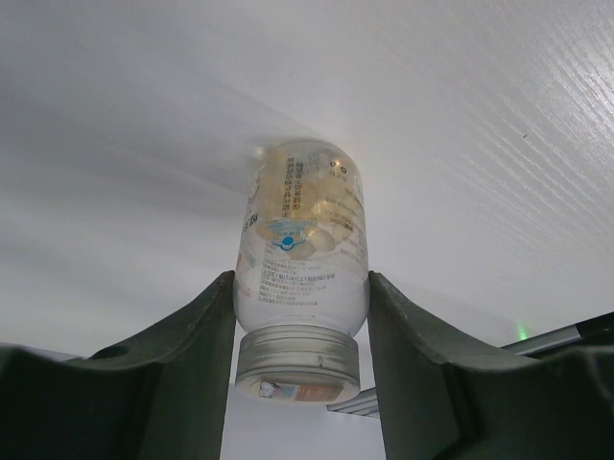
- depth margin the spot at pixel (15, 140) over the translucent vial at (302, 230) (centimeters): 3
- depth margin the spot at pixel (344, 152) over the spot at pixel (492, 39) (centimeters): 4
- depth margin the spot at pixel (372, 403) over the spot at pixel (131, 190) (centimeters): 36
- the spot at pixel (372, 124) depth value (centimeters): 15
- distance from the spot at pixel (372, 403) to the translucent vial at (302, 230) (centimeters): 50
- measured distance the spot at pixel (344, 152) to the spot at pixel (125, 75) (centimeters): 9
